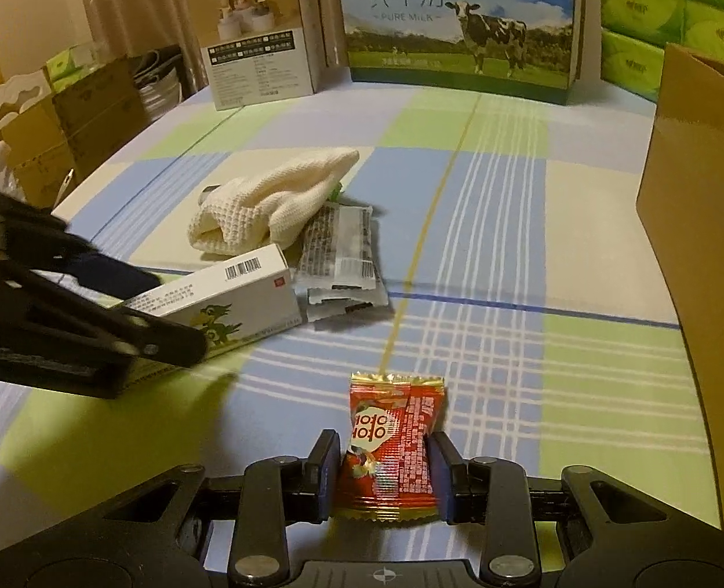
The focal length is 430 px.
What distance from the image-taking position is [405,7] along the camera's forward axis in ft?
1.399

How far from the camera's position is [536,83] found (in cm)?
42.0

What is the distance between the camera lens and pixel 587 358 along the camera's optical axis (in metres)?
0.191

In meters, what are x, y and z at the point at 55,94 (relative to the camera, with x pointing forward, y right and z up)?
(0.814, -0.780, 0.528)

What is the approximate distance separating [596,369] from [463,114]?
31.7 cm

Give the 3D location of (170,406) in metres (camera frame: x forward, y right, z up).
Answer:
(0.202, -0.099, -0.056)

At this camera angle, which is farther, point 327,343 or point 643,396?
point 327,343

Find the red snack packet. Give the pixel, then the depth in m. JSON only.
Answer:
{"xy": [392, 446], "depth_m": 0.137}

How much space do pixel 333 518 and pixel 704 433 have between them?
17.4 cm

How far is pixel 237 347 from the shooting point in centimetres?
22.6

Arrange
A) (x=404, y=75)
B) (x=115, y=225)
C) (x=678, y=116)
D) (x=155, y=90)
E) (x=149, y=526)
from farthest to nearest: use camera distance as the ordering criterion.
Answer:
1. (x=155, y=90)
2. (x=404, y=75)
3. (x=115, y=225)
4. (x=678, y=116)
5. (x=149, y=526)

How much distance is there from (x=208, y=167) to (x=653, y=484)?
16.81 inches

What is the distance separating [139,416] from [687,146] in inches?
12.87

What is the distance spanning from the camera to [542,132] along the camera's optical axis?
37.1 cm

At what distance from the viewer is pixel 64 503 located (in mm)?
164

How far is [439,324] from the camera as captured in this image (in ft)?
0.720

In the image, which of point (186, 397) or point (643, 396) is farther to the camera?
point (186, 397)

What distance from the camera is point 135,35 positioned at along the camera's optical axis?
4.599 ft
